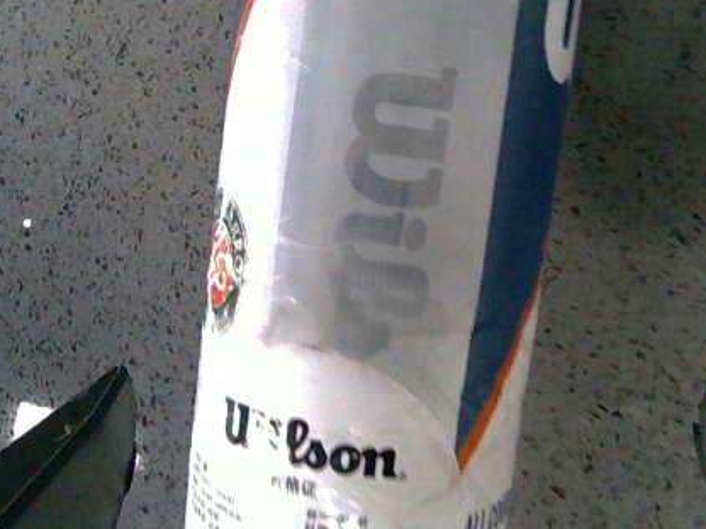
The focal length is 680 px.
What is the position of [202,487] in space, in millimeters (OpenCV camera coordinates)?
(-28, 41, 127)

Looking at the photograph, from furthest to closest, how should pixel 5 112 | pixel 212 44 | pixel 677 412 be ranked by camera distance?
pixel 5 112 → pixel 212 44 → pixel 677 412

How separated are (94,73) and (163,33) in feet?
0.098

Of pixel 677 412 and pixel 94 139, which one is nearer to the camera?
pixel 677 412

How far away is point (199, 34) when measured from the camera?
0.206 m

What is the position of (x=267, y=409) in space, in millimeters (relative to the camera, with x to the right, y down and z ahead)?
(-14, 24, 115)

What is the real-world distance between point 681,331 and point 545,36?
0.089 m

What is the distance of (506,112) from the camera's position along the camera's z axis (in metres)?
0.106

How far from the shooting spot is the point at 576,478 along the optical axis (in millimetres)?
171

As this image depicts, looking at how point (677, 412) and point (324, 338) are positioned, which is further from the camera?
point (677, 412)

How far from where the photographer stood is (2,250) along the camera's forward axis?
0.236 metres

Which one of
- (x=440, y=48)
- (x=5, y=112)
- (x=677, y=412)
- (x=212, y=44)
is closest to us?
(x=440, y=48)

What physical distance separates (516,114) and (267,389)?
6.1cm

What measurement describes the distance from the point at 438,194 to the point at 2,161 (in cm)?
19.1

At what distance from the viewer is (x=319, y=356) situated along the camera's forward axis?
11.0 cm

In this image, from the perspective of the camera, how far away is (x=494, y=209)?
0.108 meters

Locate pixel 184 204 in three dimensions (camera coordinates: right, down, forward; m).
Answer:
(-0.052, -0.019, 0.207)

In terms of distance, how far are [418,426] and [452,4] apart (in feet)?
0.220

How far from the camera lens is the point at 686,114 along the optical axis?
15.9 centimetres

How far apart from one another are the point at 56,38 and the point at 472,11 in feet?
0.577

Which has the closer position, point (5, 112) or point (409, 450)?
point (409, 450)

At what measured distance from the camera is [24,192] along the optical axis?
23.2 centimetres

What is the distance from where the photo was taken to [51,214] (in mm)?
228
